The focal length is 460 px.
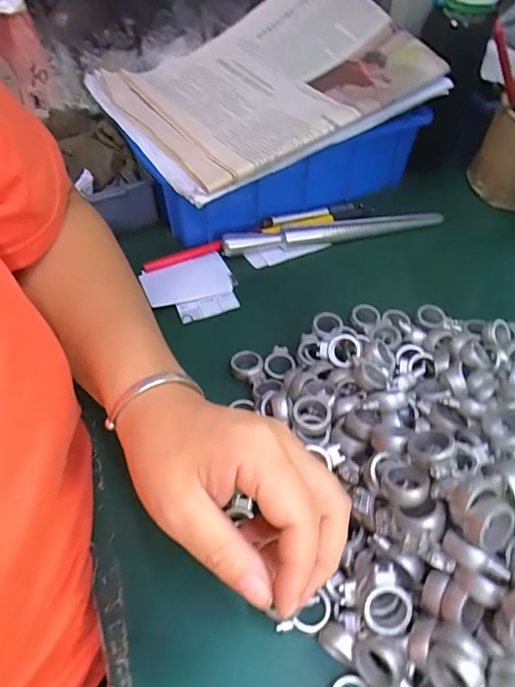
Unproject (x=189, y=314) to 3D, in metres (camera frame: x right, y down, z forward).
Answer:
(-0.061, -0.026, 0.417)

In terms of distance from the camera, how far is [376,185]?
0.531m

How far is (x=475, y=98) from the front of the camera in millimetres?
532

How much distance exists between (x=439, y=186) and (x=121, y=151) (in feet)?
1.200

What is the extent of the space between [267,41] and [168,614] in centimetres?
56.9

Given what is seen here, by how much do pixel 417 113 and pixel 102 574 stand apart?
49.5 centimetres

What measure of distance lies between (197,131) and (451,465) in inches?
13.74

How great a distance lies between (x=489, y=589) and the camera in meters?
0.219

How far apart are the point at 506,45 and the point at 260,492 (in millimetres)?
715

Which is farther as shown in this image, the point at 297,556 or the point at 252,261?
the point at 252,261

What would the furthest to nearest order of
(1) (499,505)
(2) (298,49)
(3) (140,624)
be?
(2) (298,49) → (3) (140,624) → (1) (499,505)

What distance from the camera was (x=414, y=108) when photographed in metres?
0.462

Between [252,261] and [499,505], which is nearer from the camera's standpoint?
[499,505]

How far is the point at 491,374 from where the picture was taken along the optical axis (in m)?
0.344

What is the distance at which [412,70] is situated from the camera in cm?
48.1

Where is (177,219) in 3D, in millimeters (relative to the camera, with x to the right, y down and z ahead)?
(-78, -122, 462)

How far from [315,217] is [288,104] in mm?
109

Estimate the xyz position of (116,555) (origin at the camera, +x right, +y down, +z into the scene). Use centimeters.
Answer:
(-9.0, 13.6, 29.3)

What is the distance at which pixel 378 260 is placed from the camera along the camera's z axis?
49.4 cm

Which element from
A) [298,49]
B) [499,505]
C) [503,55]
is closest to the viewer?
[499,505]

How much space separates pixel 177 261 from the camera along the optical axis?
457 mm

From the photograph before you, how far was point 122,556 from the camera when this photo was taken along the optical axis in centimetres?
29.4

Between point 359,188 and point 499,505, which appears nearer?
point 499,505
